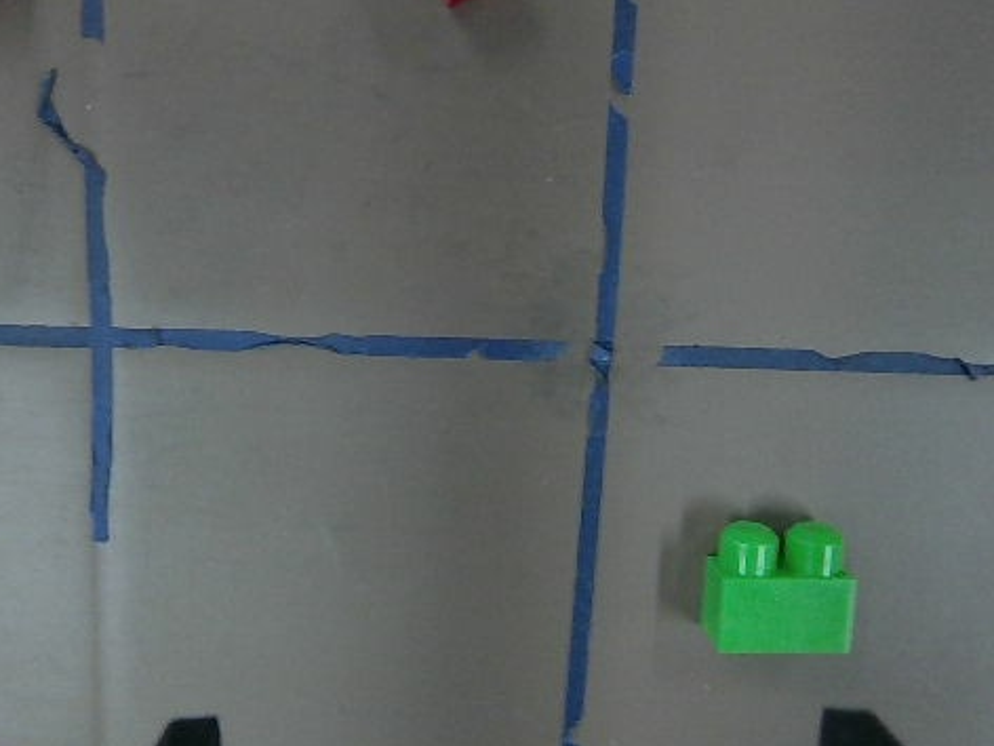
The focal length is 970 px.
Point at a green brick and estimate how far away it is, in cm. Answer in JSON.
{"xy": [790, 603], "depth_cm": 45.9}
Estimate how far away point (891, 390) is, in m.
0.470
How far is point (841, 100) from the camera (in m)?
0.444
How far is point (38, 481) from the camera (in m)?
0.476
